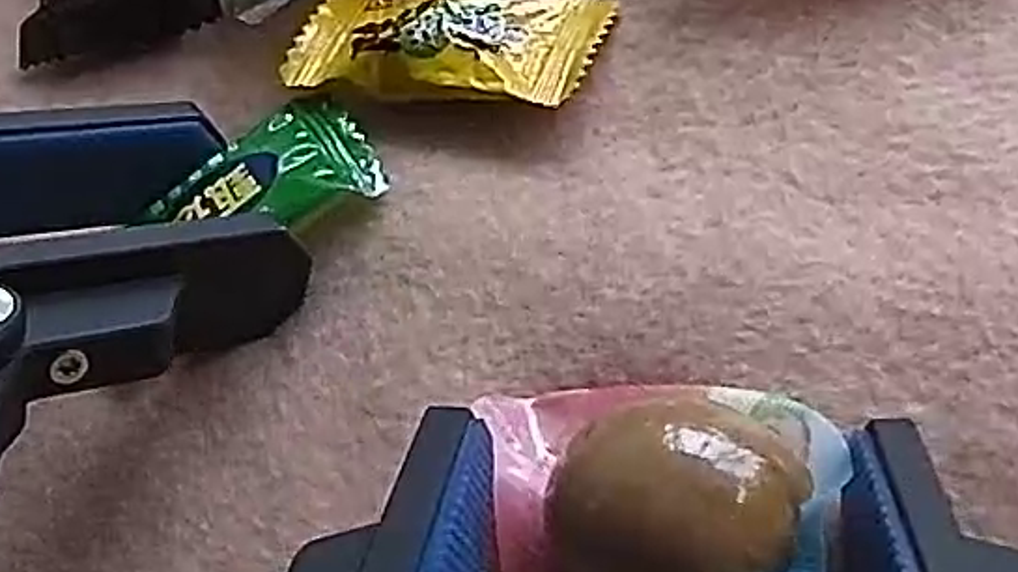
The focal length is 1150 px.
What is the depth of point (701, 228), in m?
0.150
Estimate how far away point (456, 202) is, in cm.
15.9
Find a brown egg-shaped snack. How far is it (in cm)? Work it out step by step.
Location: (673, 505)
Edge pixels: (555, 477), (790, 556)
Size in the image = √((790 - 555)² + (556 - 477)²) = 248 px
Physical size ≈ 2.5 cm
Distance = focal length · physical size / size in the image = 1150 · 2.5 / 248 = 11.6 cm
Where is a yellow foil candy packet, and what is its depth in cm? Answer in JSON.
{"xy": [393, 42], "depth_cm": 16.8}
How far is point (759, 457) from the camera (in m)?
0.112
